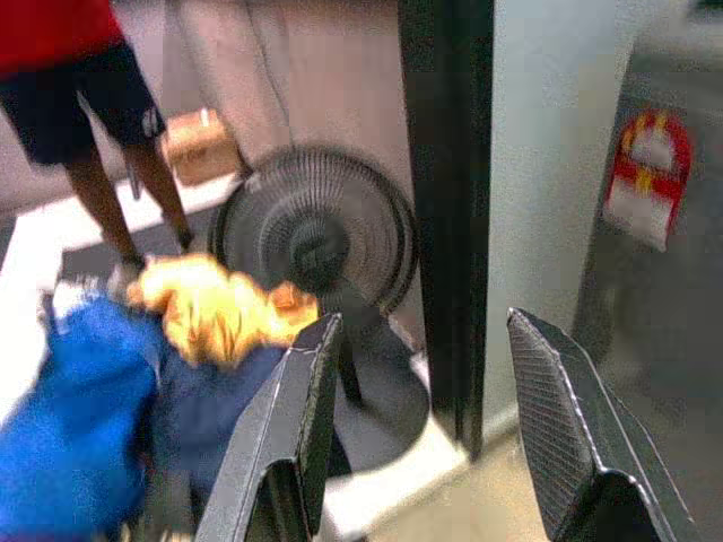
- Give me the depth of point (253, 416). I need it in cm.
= 7.7
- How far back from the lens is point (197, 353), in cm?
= 46.0
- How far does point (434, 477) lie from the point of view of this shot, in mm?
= 897
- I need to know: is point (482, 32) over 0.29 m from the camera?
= yes
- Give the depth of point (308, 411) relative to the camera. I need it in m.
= 0.077
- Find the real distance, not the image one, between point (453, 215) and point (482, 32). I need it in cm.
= 23.0
